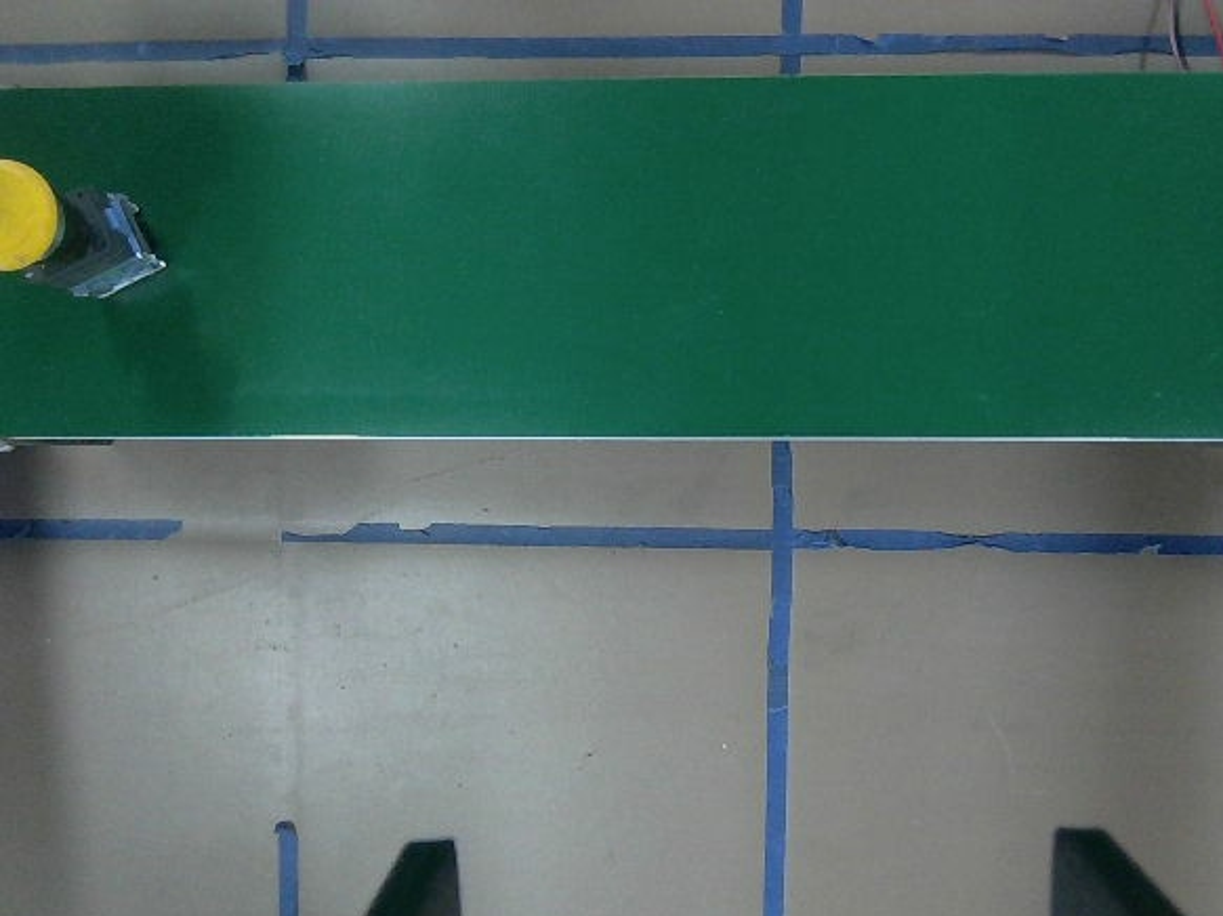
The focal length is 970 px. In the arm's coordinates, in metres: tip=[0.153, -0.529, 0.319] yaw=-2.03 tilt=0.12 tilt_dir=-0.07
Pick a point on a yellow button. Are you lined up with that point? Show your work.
Yellow button: at (30, 215)
Where the gripper would land: (735, 635)
Offset right in the image ≈ -0.251 m
Offset up in the image ≈ 0.172 m
Image right, in the arm's axes = (cos(yaw), sin(yaw)) = (cos(-2.03), sin(-2.03)) = (-0.443, -0.896)
Image up, in the arm's axes = (-sin(yaw), cos(yaw)) = (0.896, -0.443)
Move = offset right × image right + offset up × image up = -0.251 × (-0.443, -0.896) + 0.172 × (0.896, -0.443) = (0.265, 0.149) m
New position = tip + move = (0.153, -0.529) + (0.265, 0.149) = (0.418, -0.380) m
Length of the move = √(0.265² + 0.149²) = 0.304 m
Lined up (within 0.02 m)? 0.304 ≥ 0.02, so no
